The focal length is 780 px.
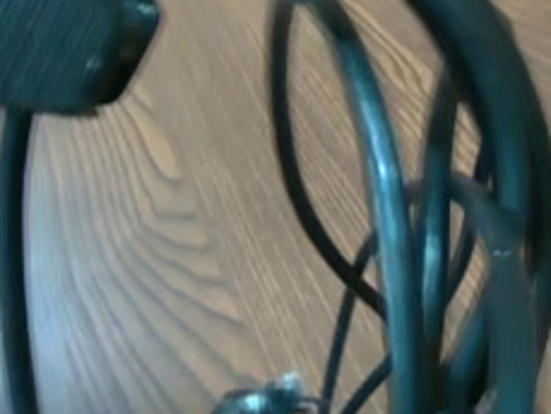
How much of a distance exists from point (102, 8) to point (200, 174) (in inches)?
15.55

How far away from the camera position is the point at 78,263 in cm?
47.3

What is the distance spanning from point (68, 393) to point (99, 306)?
5.2 cm

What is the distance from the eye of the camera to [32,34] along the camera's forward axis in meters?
0.09

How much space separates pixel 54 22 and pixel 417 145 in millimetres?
343

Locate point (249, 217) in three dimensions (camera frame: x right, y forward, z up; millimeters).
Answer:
(-13, 438, -5)

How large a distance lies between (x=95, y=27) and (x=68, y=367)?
1.158 feet

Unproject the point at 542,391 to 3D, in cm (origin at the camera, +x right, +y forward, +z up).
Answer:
(10.3, 29.6, -7.0)

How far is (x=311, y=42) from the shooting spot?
534 mm

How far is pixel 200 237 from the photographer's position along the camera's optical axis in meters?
0.44

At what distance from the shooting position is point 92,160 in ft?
1.79

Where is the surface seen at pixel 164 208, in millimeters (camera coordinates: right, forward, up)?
(-64, 475, 0)

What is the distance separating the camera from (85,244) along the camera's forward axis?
1.585ft

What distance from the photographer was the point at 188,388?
373mm

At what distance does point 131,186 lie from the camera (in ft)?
1.66

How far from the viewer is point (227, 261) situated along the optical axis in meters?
0.42
